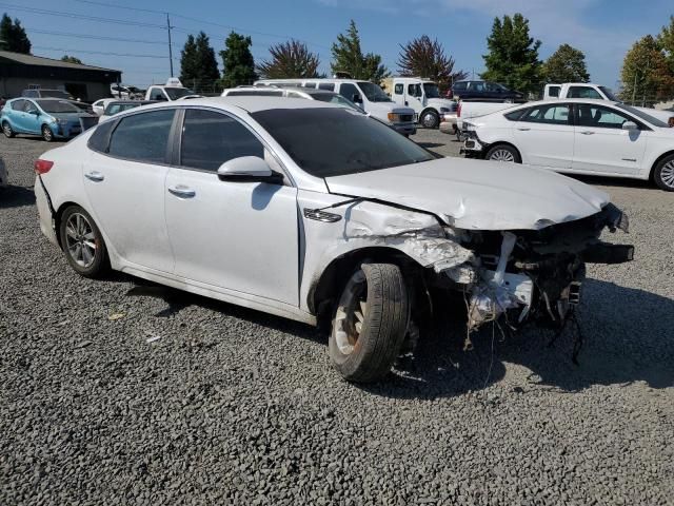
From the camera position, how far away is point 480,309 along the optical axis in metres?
2.99

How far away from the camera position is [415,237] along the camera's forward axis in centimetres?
304

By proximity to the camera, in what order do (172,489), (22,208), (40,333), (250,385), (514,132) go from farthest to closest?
(514,132) > (22,208) > (40,333) > (250,385) > (172,489)

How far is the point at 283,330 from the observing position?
407 centimetres

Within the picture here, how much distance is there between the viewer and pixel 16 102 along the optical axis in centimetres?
2030

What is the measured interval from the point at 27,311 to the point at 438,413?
3284 mm

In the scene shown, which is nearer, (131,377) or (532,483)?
(532,483)

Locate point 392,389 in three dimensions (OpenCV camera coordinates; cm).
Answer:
(33, 81, 332)

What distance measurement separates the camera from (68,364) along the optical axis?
11.7ft

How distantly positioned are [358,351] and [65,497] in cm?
158

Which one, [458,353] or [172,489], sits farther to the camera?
[458,353]

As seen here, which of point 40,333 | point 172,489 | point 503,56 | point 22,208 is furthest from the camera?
point 503,56

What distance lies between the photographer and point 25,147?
1802 centimetres

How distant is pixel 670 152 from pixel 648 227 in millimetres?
3417

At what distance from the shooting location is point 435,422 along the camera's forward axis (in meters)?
3.00

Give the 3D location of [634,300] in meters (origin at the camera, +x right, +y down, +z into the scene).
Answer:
(2.48, 0.40, 4.67)

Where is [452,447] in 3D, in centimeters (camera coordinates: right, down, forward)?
(58, 97, 279)

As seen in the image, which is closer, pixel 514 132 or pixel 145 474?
pixel 145 474

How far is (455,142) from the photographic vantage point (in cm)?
1914

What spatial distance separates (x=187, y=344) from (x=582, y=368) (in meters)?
2.61

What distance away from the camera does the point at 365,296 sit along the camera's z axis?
338cm

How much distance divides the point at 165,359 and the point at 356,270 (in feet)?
4.55

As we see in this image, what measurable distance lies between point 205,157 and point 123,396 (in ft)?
5.73
